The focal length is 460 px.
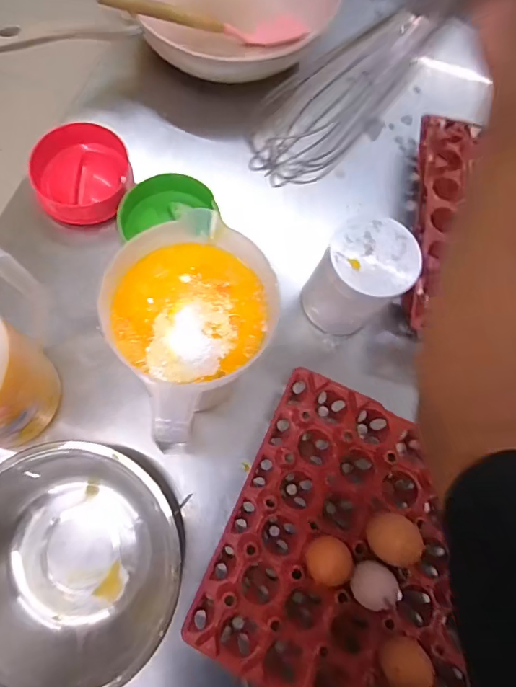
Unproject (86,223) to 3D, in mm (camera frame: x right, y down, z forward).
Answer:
(-221, -155, 555)

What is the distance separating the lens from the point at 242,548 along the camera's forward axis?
46.2 cm

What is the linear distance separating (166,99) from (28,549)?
61.8cm

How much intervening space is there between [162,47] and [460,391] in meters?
0.578

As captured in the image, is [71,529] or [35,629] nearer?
[35,629]

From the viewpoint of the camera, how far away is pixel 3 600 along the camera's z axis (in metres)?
0.427

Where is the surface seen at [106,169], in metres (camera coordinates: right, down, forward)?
(-0.202, -0.231, 0.574)

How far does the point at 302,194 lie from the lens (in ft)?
2.115

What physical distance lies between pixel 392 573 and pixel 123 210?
1.548 ft

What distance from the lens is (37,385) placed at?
1.428 ft

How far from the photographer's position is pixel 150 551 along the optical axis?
47.6cm

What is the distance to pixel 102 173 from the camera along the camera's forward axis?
573mm

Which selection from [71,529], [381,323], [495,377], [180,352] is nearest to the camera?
[495,377]

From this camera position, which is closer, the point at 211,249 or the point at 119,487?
the point at 211,249

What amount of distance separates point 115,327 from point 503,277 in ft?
0.865

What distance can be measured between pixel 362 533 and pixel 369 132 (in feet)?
1.731

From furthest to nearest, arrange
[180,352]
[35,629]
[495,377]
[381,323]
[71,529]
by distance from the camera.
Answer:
[381,323], [71,529], [35,629], [180,352], [495,377]

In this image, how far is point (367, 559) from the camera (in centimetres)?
46.7

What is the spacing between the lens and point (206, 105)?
0.647 metres

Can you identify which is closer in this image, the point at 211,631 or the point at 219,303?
the point at 219,303

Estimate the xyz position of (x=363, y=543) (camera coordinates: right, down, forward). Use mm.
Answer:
(98, 192, 476)

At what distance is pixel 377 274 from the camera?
0.466 metres

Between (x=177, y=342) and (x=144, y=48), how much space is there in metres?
0.499
